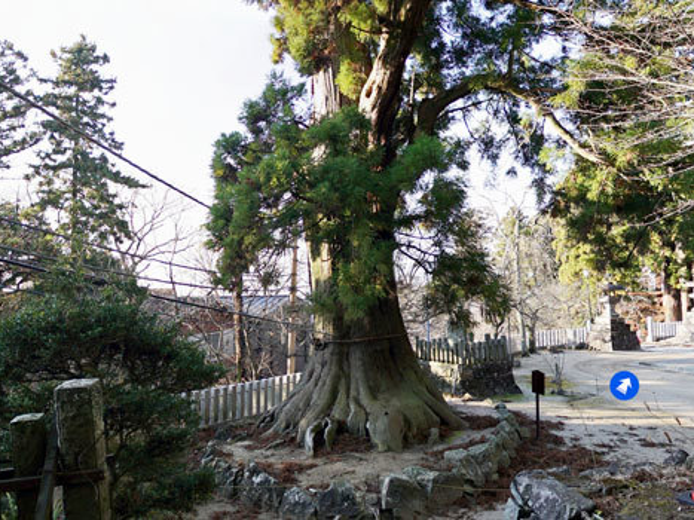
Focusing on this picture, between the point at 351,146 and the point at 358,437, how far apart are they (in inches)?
166

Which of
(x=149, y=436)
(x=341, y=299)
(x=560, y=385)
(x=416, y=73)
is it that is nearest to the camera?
(x=149, y=436)

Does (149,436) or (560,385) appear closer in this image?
(149,436)

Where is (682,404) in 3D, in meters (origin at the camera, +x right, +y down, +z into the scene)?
(7.28, 3.14, 9.99)

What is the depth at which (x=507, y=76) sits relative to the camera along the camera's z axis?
8247 mm

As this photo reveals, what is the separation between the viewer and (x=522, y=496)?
3535 millimetres

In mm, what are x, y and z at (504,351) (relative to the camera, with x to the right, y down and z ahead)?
(4426, 2561, 13286)

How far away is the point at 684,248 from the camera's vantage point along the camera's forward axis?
7181 millimetres

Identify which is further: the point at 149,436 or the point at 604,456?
the point at 604,456

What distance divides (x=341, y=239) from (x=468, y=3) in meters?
5.63

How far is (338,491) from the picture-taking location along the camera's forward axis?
5.18 m

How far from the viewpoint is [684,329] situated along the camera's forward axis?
22.9 meters

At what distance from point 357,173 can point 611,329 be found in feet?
66.2

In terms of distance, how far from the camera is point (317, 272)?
8540 mm

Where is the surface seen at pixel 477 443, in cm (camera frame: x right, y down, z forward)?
(186, 260, 676)

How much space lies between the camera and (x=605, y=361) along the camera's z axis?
17.7 metres

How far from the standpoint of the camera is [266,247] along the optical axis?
6152mm

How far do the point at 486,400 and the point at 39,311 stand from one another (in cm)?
1022

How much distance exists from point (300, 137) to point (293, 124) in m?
0.79

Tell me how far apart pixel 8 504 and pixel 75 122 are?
1692 cm

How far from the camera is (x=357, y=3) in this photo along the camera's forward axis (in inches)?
270

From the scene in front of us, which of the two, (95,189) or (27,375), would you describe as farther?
(95,189)

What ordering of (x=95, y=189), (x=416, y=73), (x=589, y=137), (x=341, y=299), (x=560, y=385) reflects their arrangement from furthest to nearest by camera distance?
(x=95, y=189) > (x=560, y=385) > (x=416, y=73) > (x=589, y=137) > (x=341, y=299)
